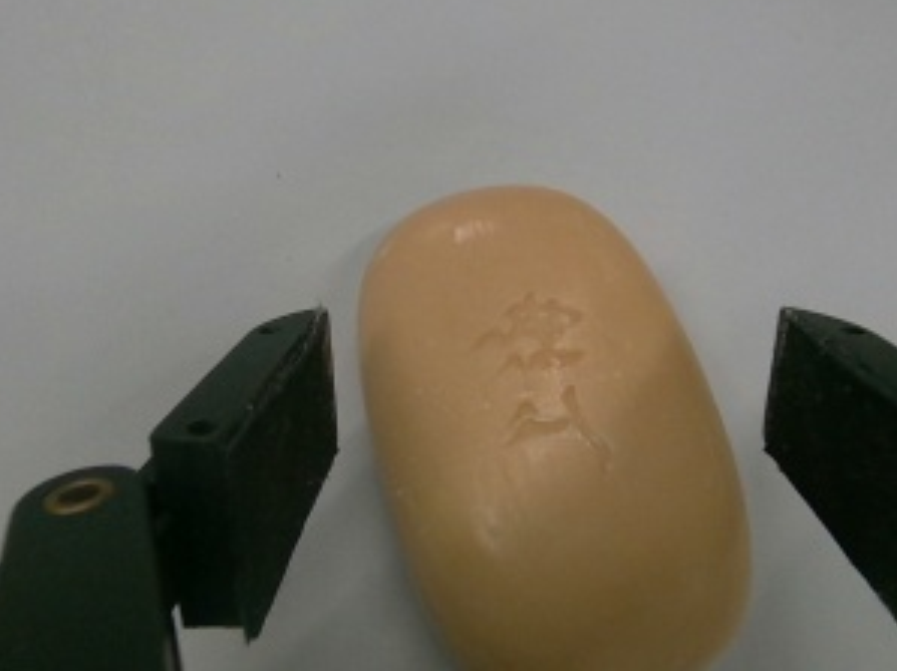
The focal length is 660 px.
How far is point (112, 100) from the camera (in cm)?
16.2
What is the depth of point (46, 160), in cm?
15.3
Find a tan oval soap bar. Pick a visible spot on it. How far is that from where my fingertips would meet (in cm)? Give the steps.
Where the fingertips would meet: pixel (537, 356), depth ≈ 11.4 cm
Tan oval soap bar: pixel (555, 455), depth ≈ 9.8 cm
Forward = object depth - fingertip depth = 9.8 - 11.4 = -1.6 cm
Right of the fingertips ≈ 0.1 cm
Down from the fingertips ≈ 1.4 cm
Total distance = √(forward² + right² + down²) = √((-1.6)² + 0.1² + 1.4²) = 2.1 cm
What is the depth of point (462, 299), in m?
0.113
